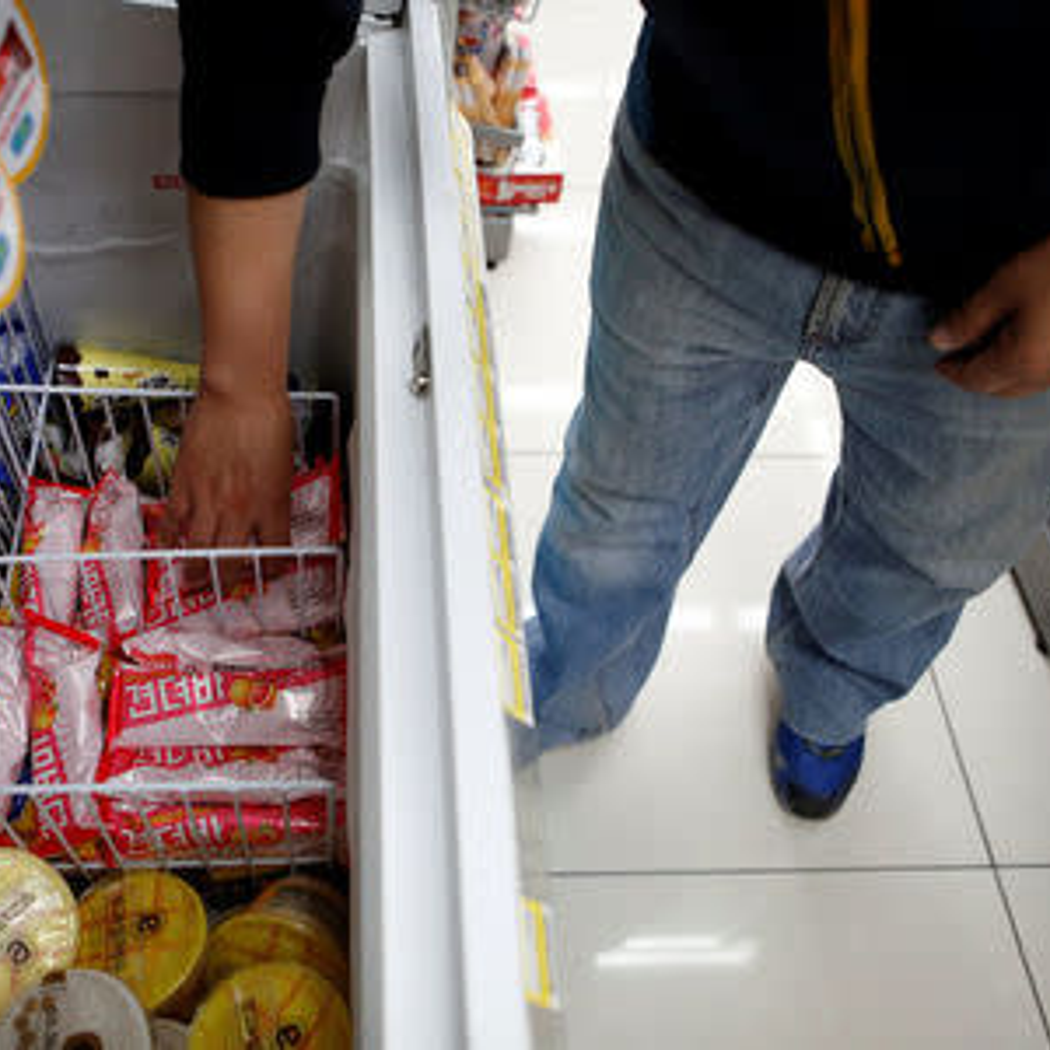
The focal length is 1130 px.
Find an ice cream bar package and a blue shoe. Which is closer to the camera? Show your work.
Ice cream bar package: pixel (218, 768), depth ≈ 77.9 cm
Blue shoe: pixel (813, 771), depth ≈ 116.7 cm
Compare the depths: 77.9 < 116.7
Answer: ice cream bar package
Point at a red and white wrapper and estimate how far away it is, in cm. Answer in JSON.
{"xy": [229, 708], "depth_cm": 79.0}
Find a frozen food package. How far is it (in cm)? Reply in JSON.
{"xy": [222, 831], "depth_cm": 76.5}
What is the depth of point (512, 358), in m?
1.648
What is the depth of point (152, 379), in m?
1.000
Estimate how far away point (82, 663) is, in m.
0.805
